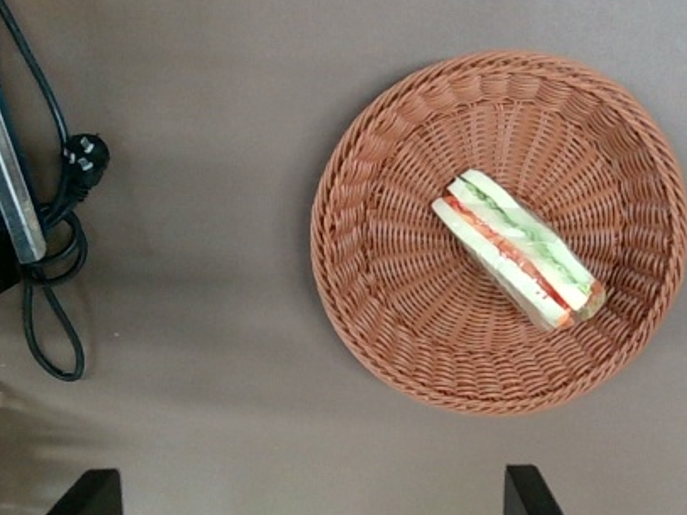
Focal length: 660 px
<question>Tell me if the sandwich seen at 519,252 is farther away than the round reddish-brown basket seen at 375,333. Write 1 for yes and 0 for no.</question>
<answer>0</answer>
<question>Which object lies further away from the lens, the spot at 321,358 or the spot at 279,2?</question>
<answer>Farther: the spot at 321,358</answer>
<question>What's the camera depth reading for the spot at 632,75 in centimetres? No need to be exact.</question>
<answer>50cm, roughly.</answer>
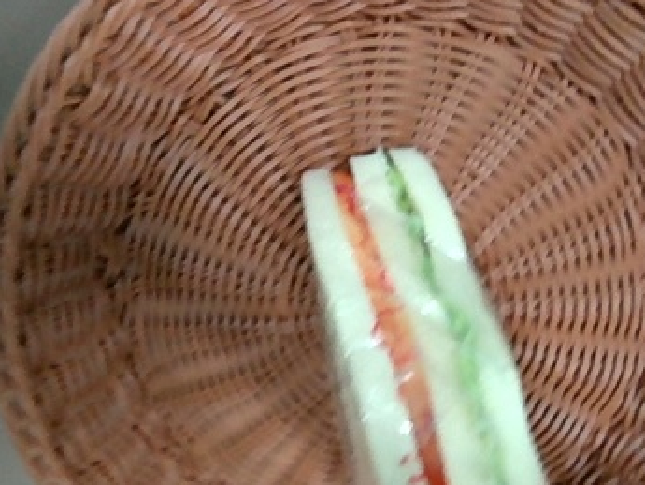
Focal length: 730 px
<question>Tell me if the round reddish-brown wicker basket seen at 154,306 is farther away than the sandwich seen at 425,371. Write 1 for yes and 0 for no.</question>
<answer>1</answer>
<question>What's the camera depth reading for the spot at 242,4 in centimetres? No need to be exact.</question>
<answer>26cm, roughly.</answer>
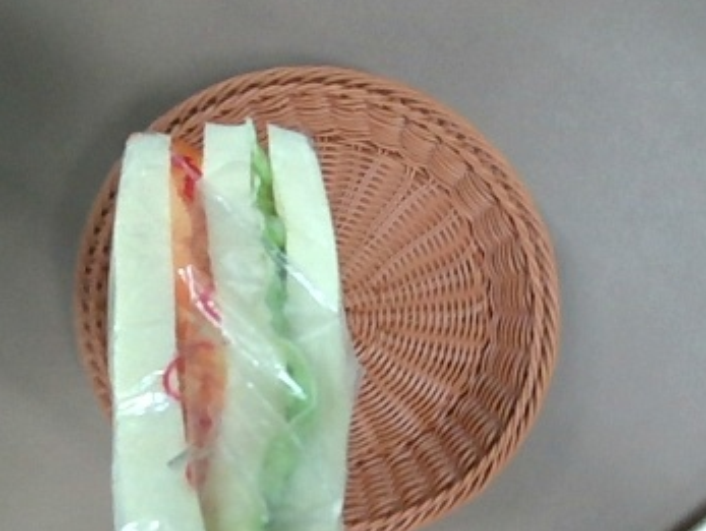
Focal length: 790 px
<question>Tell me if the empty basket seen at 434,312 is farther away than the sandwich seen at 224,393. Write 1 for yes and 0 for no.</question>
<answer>1</answer>
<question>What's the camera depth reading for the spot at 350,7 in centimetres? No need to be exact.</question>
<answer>49cm, roughly.</answer>
